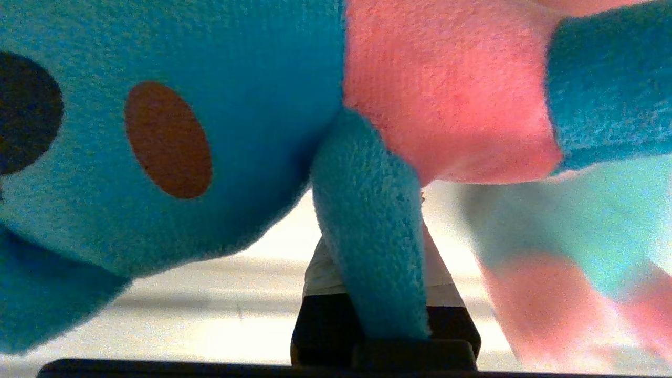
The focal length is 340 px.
Q1. Not the pixel distance, the real one: how far is the spot at pixel (464, 282) from the spot at pixel (289, 259)?
A: 12.4 cm
B: 23.2 cm
A1. A

Q2. What is the Euclidean distance between the spot at pixel (137, 297) and the spot at pixel (458, 246)?
A: 12.1 cm
B: 7.6 cm
C: 19.1 cm
A2. C

Q3. Can you tell if the spot at pixel (181, 281) is more than 10 cm away from the camera?
A: Yes
B: No
A3. A

Q4. Say the depth of the spot at pixel (458, 246).
A: 10.7 cm
B: 30.4 cm
C: 21.5 cm
D: 15.2 cm
A4. C

Q5. distance camera the spot at pixel (289, 259)
A: 5.7 cm
B: 10.6 cm
C: 19.6 cm
A5. C

